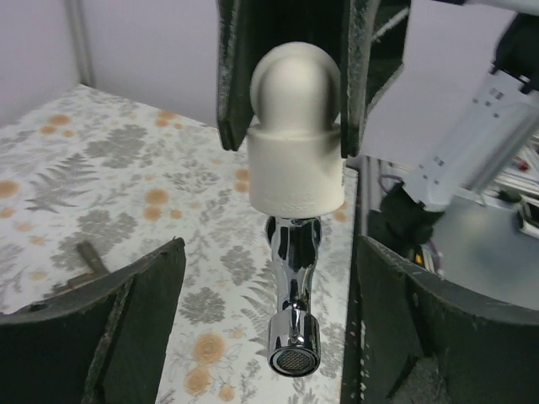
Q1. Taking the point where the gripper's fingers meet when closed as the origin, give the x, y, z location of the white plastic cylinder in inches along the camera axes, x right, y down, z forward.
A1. [0.4, -1.3, -1.5]

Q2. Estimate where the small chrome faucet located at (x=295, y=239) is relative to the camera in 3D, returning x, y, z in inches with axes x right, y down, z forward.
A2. [0.3, 0.6, 5.3]

